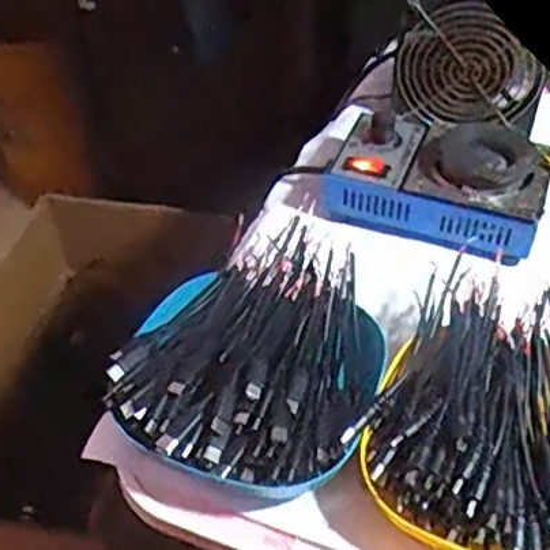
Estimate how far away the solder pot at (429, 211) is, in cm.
56.9
